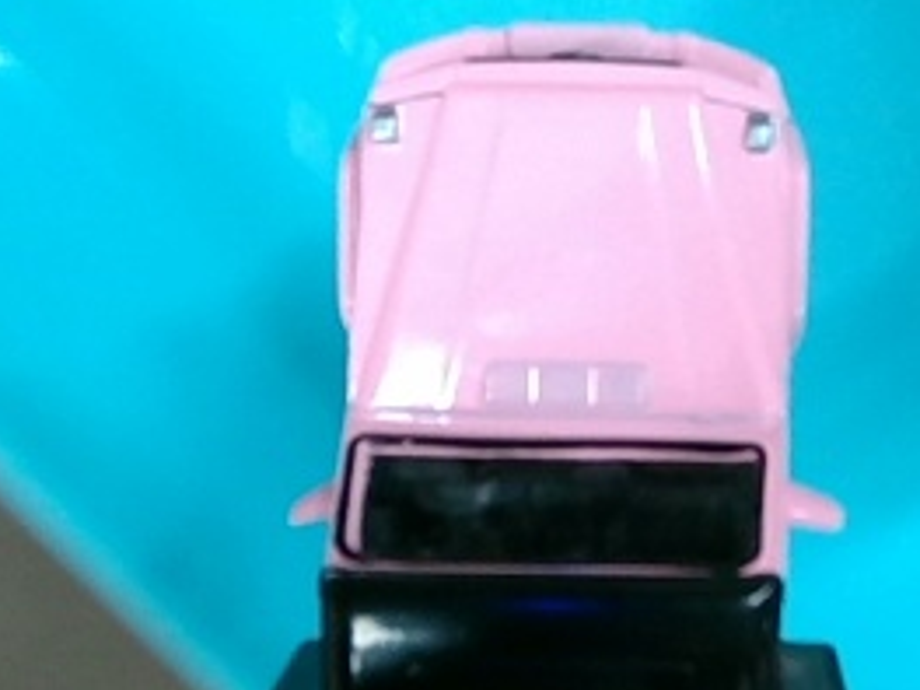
The true width of the pink jeep toy near (571, 197) is 48 millimetres.
The depth of the pink jeep toy near (571, 197) is 143 millimetres.
